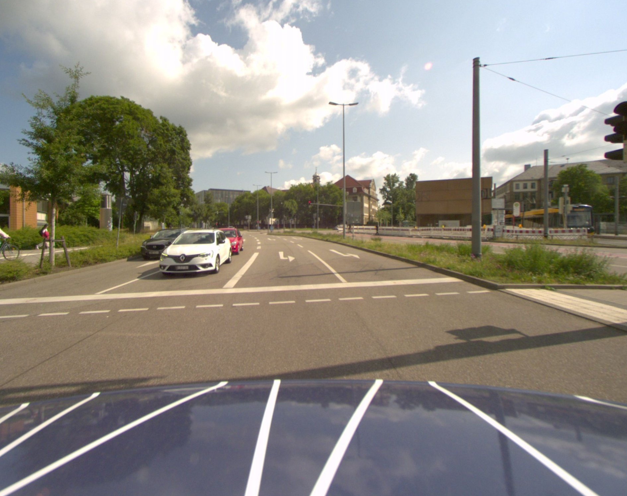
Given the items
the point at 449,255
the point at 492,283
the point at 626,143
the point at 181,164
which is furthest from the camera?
the point at 181,164

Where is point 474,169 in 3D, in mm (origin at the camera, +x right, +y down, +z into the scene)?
(5429, -2724, 11015)

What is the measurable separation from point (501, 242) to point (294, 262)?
1886 centimetres

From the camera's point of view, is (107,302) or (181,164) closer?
(107,302)

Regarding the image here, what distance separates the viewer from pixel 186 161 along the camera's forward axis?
37661mm

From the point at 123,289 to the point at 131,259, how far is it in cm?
770

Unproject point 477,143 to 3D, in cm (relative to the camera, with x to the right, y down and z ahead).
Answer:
(550, -359, 1093)

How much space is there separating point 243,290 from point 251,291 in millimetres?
284

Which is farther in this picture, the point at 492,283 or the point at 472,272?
the point at 472,272

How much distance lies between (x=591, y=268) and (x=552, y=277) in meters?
0.79

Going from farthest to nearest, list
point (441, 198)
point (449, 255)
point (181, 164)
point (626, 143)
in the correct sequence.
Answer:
point (441, 198)
point (181, 164)
point (449, 255)
point (626, 143)

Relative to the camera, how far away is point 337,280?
906cm

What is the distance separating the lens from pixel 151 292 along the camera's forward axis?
24.6 ft

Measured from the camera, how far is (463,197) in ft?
140

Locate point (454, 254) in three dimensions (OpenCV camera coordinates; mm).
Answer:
(5420, 222, 12731)

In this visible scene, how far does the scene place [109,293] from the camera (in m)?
7.38

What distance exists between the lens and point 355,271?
34.8ft

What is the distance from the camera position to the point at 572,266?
883 cm

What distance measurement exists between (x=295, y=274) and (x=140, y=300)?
492 centimetres

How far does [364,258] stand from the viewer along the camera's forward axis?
14256mm

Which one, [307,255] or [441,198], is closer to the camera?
[307,255]

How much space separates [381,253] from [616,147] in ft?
34.3

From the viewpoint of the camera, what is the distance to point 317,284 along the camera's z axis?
27.7 feet
